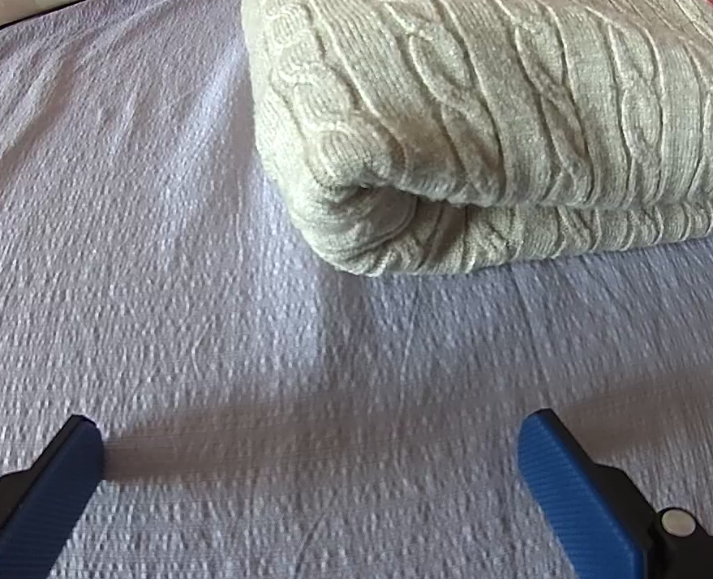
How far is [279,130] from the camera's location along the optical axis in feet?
0.379

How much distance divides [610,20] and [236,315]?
0.134 metres

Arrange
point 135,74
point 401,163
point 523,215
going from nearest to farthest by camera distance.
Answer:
point 401,163 < point 523,215 < point 135,74

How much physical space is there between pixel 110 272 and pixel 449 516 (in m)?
0.116

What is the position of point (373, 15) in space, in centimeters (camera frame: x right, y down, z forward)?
(0.6, -7.1, 11.6)

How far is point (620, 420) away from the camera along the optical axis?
12.5 cm

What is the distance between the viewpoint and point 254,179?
159 millimetres

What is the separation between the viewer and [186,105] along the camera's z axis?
177 mm

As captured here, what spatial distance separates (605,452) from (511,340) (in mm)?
42

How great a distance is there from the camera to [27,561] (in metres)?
0.065

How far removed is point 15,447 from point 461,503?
0.117 m

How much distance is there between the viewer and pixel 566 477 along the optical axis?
8.9cm

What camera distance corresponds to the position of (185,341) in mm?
129

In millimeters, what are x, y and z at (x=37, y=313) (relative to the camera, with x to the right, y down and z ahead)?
(-95, 7, 128)

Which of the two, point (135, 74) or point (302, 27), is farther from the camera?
point (135, 74)

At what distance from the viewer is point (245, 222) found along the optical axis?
150 millimetres

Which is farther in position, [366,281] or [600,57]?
[366,281]

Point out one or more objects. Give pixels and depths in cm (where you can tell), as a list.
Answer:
- lilac bedspread (73,242): 14.2 cm
- grey cable-knit sweater (519,96)
